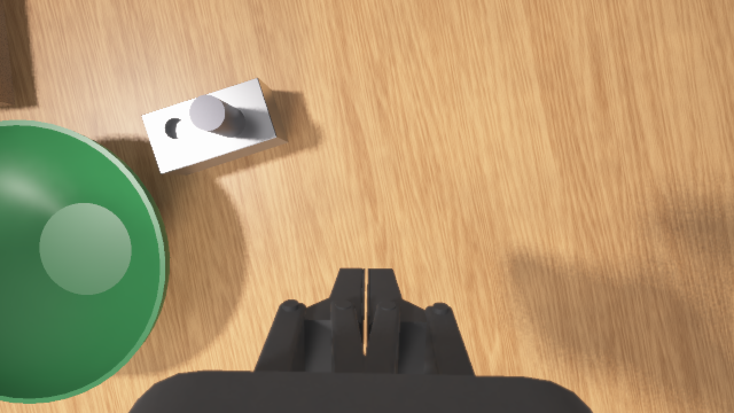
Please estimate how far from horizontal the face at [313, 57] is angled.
about 0 degrees
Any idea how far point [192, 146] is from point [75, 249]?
about 12.9 centimeters
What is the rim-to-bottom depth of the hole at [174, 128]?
about 0.9 centimeters
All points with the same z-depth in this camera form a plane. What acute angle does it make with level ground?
about 3 degrees
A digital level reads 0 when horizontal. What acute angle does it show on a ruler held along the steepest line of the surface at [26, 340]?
about 47 degrees
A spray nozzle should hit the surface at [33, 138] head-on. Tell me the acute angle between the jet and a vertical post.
about 63 degrees
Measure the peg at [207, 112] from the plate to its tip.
about 4.1 centimeters
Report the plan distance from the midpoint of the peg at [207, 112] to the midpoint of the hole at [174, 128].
about 3.5 centimeters
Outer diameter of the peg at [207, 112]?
about 1.9 centimeters
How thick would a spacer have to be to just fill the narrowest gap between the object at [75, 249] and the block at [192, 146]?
about 1.2 centimeters
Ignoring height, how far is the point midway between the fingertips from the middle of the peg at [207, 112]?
about 11.5 centimeters
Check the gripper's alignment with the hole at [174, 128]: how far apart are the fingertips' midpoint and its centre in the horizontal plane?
about 14.0 centimeters
